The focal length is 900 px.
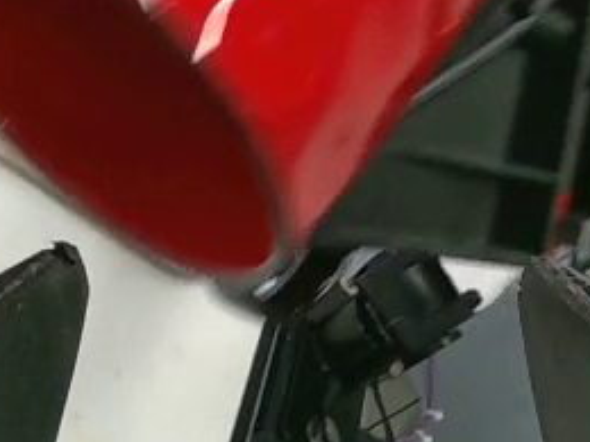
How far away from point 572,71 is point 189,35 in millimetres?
144

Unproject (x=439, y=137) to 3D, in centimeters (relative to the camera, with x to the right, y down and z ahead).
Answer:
(3.4, -2.0, 21.0)

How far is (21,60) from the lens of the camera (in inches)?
6.03

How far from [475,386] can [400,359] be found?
6.97 inches

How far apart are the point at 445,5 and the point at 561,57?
0.287 feet

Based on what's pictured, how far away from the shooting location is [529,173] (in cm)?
22.2

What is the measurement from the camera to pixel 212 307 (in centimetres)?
68.2

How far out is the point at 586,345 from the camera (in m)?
0.11

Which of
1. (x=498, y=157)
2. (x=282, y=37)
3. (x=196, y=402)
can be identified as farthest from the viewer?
(x=196, y=402)

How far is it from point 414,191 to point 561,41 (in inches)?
2.16

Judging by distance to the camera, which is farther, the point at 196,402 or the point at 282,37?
the point at 196,402

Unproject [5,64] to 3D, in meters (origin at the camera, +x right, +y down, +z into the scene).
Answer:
(-0.049, -0.027, 0.152)

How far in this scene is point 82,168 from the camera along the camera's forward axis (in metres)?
0.16

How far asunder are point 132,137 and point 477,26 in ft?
0.30

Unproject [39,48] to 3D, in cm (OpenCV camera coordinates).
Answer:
(-4.4, -3.0, 15.4)

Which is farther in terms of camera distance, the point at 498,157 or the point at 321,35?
the point at 498,157

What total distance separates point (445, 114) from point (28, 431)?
0.12m

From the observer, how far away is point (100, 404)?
575 mm

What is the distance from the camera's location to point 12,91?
154 millimetres

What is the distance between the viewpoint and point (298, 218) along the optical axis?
0.12 metres

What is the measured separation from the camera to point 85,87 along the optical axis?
0.519 feet

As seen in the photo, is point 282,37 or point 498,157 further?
point 498,157

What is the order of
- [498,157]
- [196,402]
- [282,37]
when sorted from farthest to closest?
[196,402] → [498,157] → [282,37]
